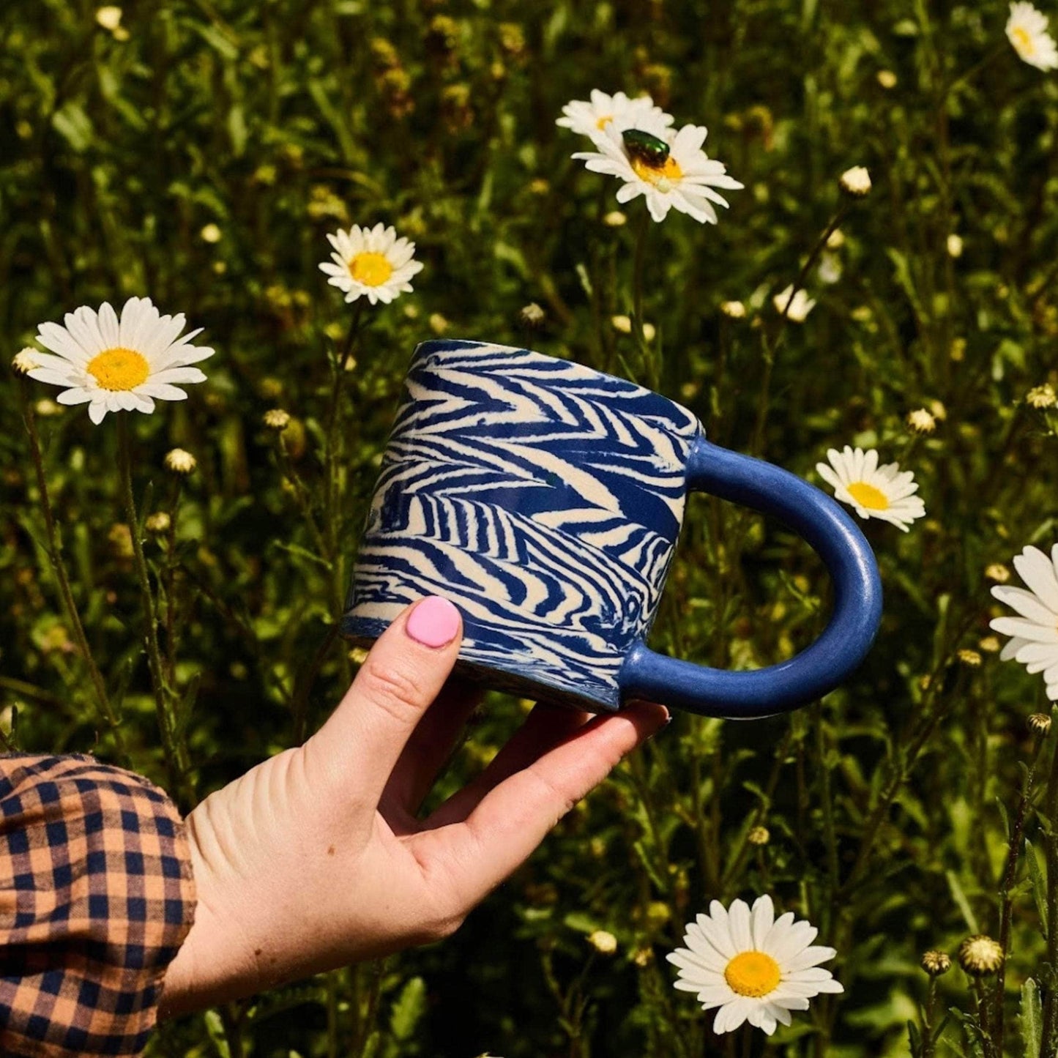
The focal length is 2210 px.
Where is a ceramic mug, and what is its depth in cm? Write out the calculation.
Position in the image: (579, 534)
Opposite edges: (384, 458), (867, 644)
Apparent size = √((867 − 384)² + (644 − 458)²) = 518 px
True size ≈ 13.0 cm
Depth = focal length × true size / apparent size = 2210 × 13.0 / 518 = 55.5 cm
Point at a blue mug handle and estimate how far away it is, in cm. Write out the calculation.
Position in the image: (813, 657)
Opposite edges: (731, 718), (812, 485)
Apparent size = √((812 − 731)² + (718 − 485)²) = 247 px
True size ≈ 6.3 cm
Depth = focal length × true size / apparent size = 2210 × 6.3 / 247 = 56.4 cm
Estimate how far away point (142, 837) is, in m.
0.539
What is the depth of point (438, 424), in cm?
56.1
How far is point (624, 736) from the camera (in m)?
0.587
